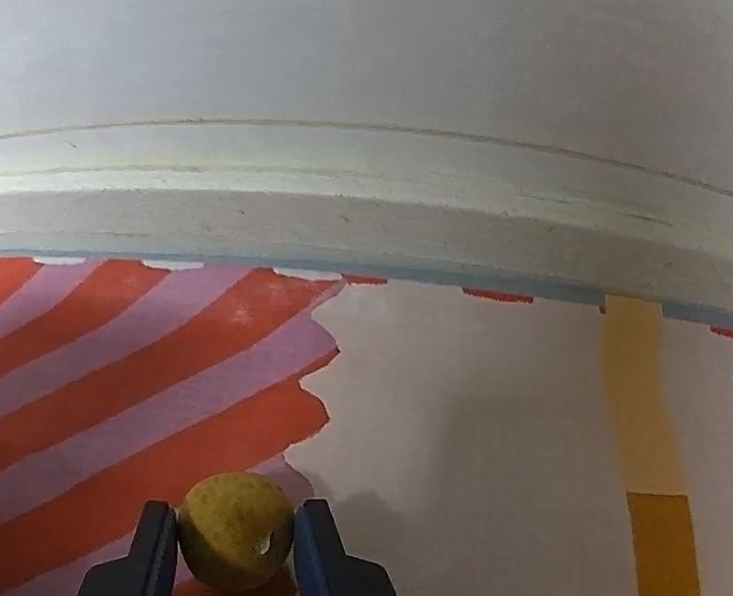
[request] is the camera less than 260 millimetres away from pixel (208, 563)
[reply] Yes
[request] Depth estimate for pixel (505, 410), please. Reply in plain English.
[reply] Roughly 170 millimetres.
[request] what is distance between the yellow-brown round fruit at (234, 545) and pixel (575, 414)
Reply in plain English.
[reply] Looks like 117 millimetres.
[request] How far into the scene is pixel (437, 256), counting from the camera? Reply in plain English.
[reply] It's roughly 197 millimetres from the lens.
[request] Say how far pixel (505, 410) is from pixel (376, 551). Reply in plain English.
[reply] I get 62 millimetres.
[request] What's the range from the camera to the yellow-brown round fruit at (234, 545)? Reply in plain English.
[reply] Around 106 millimetres.
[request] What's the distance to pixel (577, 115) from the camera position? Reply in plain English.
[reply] Somewhere near 174 millimetres.
